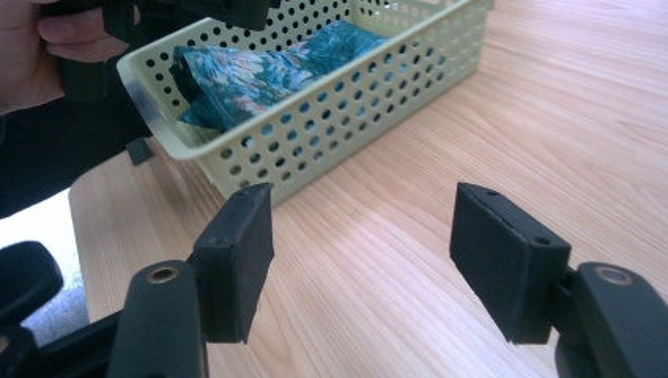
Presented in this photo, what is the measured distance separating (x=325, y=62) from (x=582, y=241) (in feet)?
0.933

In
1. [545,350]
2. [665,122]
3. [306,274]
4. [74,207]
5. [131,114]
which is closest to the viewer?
[545,350]

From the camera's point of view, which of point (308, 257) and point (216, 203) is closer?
point (308, 257)

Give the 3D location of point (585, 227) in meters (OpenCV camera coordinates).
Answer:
(0.154, 0.024, 0.208)

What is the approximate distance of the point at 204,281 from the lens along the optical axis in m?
0.070

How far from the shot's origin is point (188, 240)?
265mm

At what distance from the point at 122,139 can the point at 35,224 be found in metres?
0.357

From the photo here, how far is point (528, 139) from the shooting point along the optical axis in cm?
26.4

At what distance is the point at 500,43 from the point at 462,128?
0.476 ft

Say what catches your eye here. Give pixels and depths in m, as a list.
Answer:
- basket [331, 125]: 0.255 m

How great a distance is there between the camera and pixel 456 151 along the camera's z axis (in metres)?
0.270

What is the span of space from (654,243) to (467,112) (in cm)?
15.8

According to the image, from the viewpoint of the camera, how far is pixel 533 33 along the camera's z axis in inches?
14.21

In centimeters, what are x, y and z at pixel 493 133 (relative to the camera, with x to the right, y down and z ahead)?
(13.0, -4.5, 27.6)

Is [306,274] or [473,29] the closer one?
[306,274]

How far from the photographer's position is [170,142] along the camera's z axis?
211mm

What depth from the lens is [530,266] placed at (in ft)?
0.229

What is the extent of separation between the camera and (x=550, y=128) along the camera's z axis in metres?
0.267
